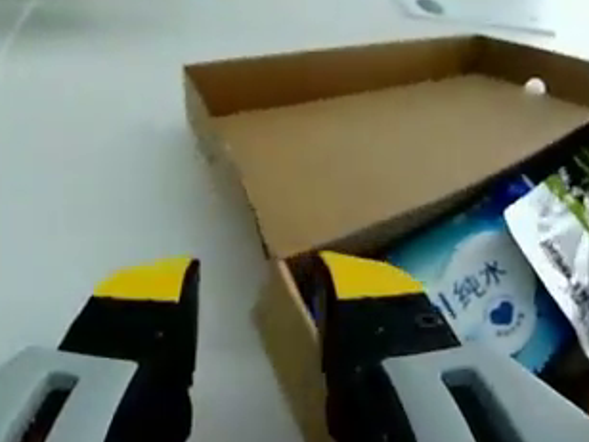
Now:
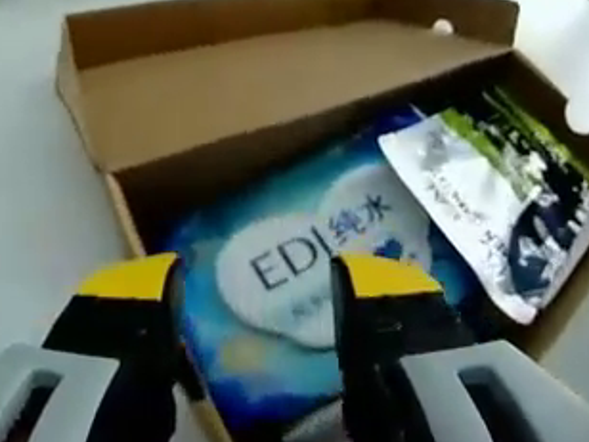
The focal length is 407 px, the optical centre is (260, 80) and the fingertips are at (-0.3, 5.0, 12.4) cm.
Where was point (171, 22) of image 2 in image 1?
[288, 75]
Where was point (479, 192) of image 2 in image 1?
[576, 256]
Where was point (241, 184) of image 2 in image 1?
[377, 251]
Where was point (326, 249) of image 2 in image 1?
[450, 312]
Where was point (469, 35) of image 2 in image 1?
[561, 96]
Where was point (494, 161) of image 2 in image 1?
[586, 225]
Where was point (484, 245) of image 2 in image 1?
[580, 305]
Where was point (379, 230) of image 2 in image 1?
[495, 293]
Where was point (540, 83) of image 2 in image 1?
out of view
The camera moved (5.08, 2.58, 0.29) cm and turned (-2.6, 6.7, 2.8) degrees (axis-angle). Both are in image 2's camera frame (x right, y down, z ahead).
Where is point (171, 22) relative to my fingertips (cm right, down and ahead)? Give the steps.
Same point in image 1: (288, 75)
Lens distortion: small
With the camera's turn undone = (288, 75) rotated by (2.6, -6.7, -2.8) degrees = (240, 56)
Disparity in x = 240 - 171 = 69 px
Pixels from centre = 240 - 260 = -20 px
Depth = (focal length * move right - pixels from centre * move ahead) / disparity = (407 * 5.08 - (-20) * 0.29) / 69 = (2067.56 - (-5.8)) / 69 = 2073.36 / 69 = 30.0 cm
Right of the camera: about -6.8 cm
Down from the camera: about -4.4 cm
From the fingertips = (right, down, depth) - fingertips = (-6.8, -4.4, 30.0) - (-0.3, 5.0, 12.4) = (-6.5, -9.4, 17.6) cm
Between the fingers? no
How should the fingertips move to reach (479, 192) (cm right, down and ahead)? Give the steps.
Same point in image 1: (576, 256)
Lens distortion: too large to triangulate
Estimated depth: about 18.3 cm
Right of the camera: about 11.3 cm
Down from the camera: about 5.8 cm
From the fingertips = (right, down, depth) - fingertips = (11.3, 5.8, 18.3) - (-0.3, 5.0, 12.4) = (11.6, 0.8, 5.9) cm
Between the fingers? no
